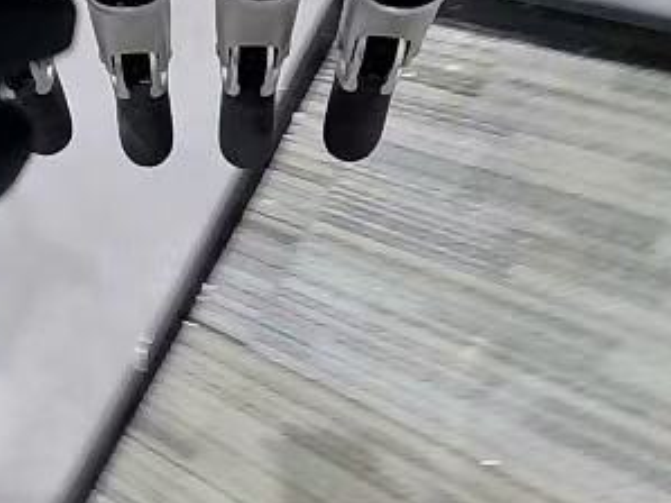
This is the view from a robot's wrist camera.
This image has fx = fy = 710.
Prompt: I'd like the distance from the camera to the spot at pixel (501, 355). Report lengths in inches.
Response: 25.8 inches.

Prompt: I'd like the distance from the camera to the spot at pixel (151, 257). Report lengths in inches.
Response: 23.8 inches.

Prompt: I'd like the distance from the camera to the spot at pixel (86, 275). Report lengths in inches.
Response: 20.8 inches.

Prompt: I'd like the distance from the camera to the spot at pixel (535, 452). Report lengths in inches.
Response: 24.3 inches.

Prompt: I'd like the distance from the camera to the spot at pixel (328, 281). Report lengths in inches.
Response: 28.2 inches.

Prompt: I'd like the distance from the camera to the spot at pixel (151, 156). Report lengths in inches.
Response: 7.3 inches.

